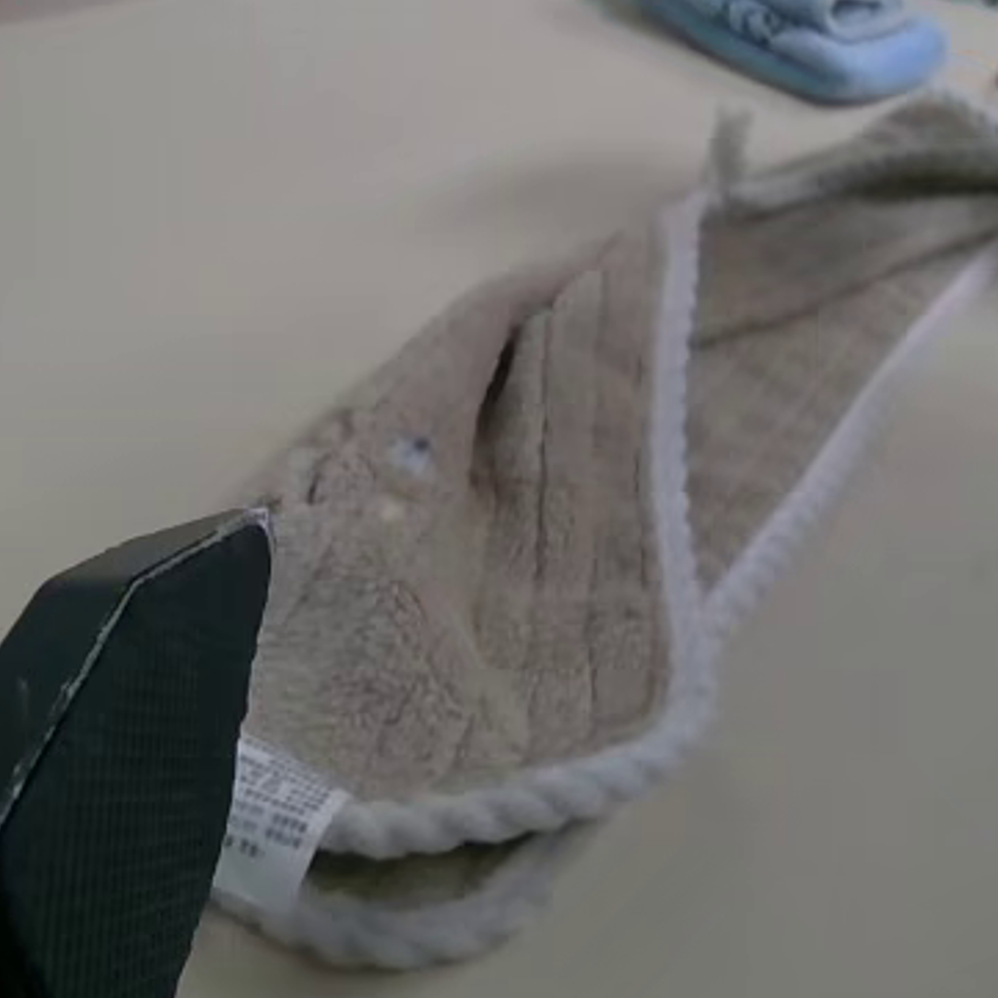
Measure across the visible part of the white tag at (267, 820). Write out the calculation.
Real span ≈ 2.3 cm
Edges: (229, 897), (298, 761)
Apparent span = √((298 − 229)² + (897 − 761)²) = 153 px
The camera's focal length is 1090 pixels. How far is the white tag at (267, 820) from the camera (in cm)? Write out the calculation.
Depth = focal length × real span / apparent span = 1090 × 2.3 / 153 = 16.4 cm
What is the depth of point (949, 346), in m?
0.36
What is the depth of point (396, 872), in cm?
17.7
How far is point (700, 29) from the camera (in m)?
0.59
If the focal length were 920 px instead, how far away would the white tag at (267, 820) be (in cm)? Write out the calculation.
Depth = focal length × real span / apparent span = 920 × 2.3 / 153 = 13.8 cm
